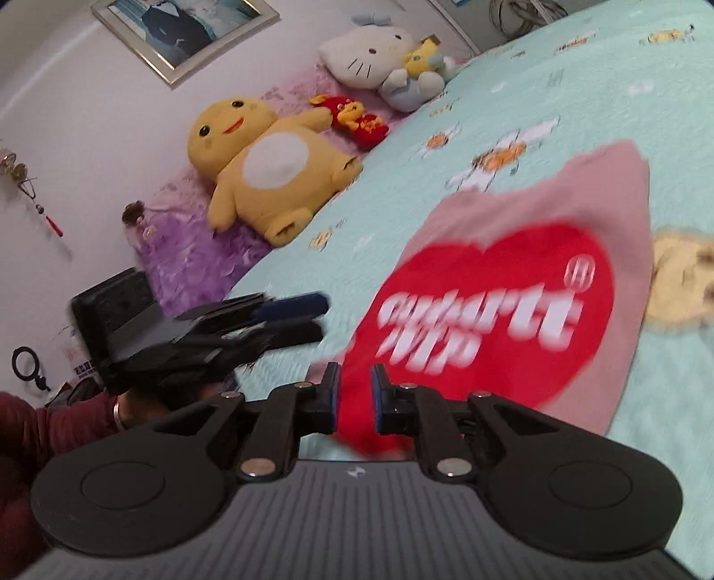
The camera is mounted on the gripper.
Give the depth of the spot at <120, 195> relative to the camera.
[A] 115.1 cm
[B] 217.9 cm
[A]
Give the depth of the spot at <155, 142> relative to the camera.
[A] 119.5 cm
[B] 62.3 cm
[A]
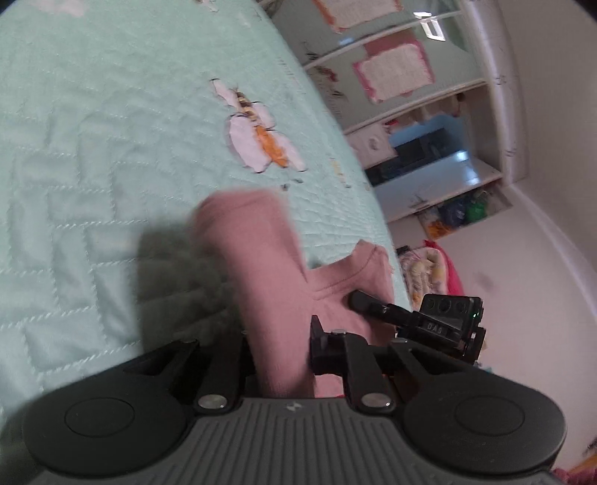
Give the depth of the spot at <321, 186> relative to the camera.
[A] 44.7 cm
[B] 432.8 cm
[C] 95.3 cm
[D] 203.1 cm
[A]
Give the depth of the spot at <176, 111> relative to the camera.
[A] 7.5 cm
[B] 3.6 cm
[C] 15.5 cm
[C]
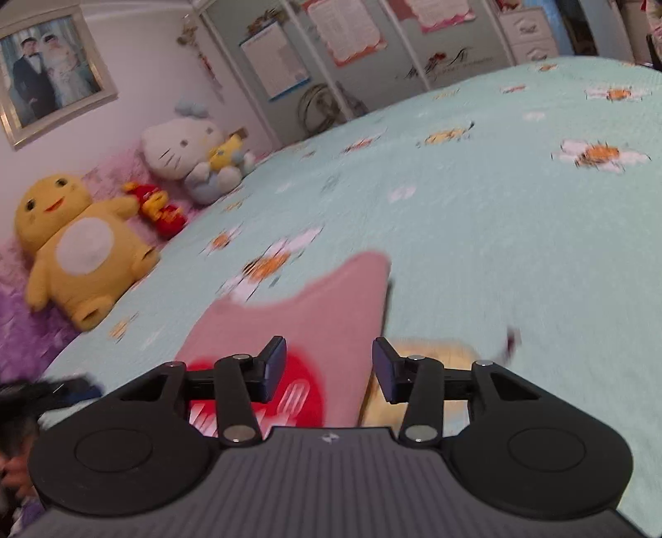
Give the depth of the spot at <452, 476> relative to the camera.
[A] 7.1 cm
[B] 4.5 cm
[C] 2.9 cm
[B]
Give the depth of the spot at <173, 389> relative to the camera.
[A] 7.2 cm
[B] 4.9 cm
[A]
